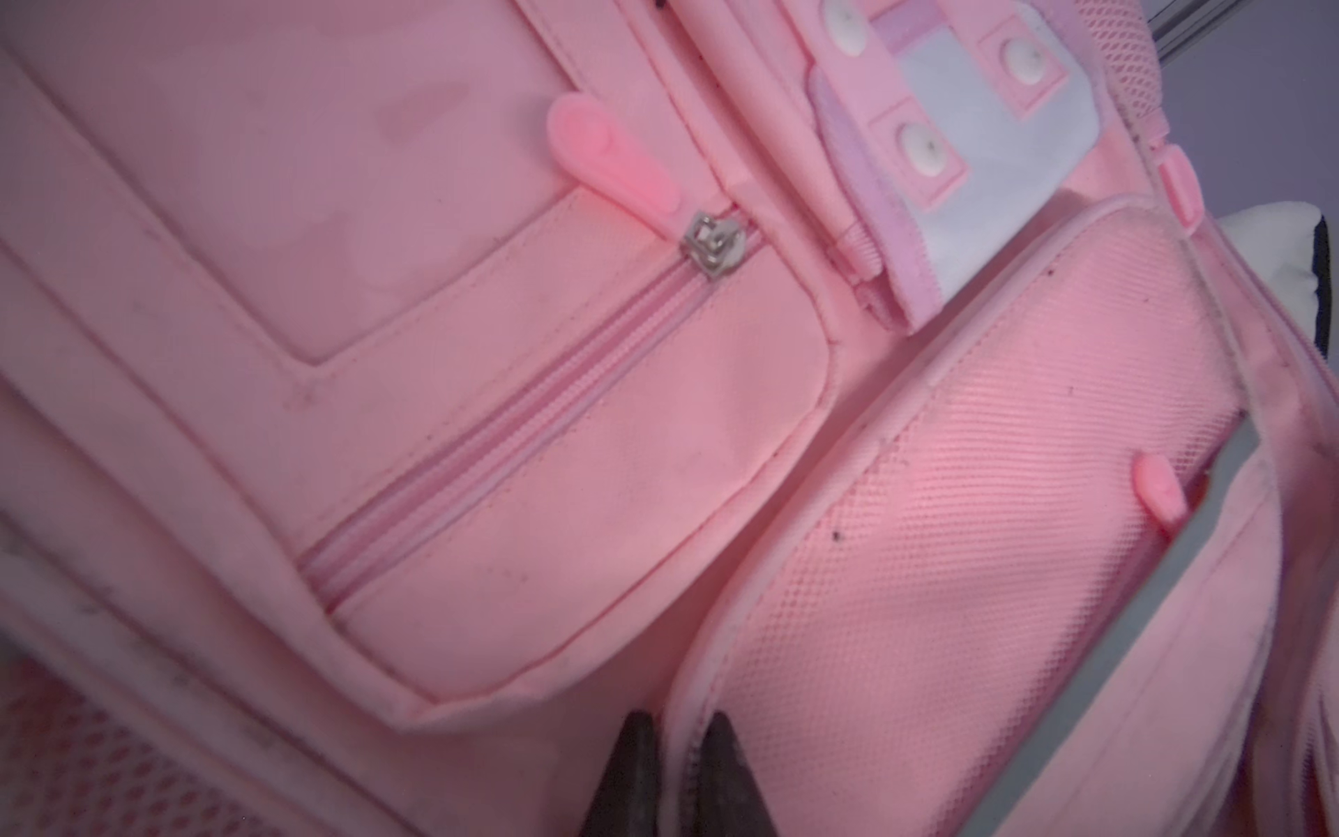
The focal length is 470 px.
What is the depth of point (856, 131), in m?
0.115
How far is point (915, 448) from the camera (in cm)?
11.1
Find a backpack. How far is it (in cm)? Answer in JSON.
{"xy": [579, 361], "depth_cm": 9.1}
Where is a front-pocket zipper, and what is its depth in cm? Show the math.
Position in the image: (425, 501)
Edge pixels: (316, 595), (743, 225)
Apparent span = √((743 - 316)² + (595 - 225)²) = 565 px
True span ≈ 10.4 cm
Distance from the camera = focal length × true span / apparent span = 470 × 10.4 / 565 = 8.7 cm
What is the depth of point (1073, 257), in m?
0.143
